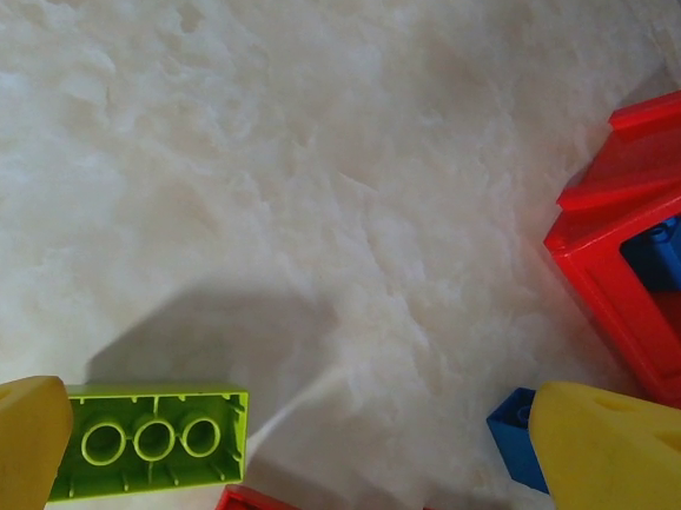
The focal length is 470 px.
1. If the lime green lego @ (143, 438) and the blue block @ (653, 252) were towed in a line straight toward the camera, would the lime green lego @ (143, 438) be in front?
Yes.
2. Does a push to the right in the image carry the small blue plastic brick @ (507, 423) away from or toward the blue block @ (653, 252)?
Toward.
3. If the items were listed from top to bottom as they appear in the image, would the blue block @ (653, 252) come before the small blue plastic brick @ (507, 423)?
Yes.
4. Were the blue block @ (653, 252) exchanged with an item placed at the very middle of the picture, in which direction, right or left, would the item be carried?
Right.
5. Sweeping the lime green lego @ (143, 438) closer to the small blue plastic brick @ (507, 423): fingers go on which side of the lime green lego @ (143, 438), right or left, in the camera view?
Left.
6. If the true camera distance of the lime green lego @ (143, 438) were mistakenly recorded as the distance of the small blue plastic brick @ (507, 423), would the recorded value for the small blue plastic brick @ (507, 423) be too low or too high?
Too low.
